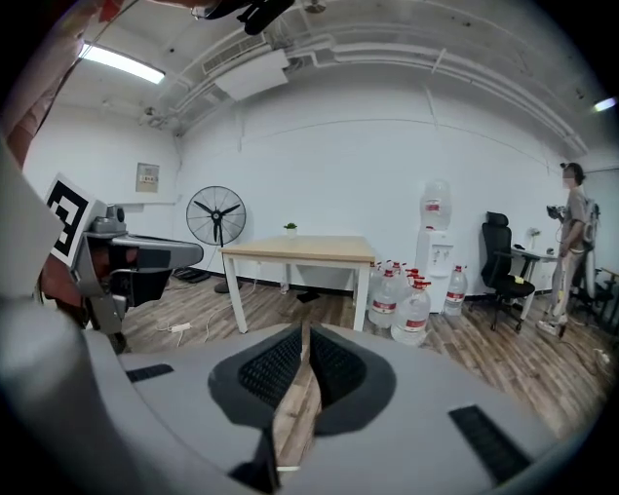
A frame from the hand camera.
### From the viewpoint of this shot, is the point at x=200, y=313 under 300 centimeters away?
yes

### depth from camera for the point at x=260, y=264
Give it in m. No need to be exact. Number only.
1.97

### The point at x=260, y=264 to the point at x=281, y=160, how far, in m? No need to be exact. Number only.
1.38

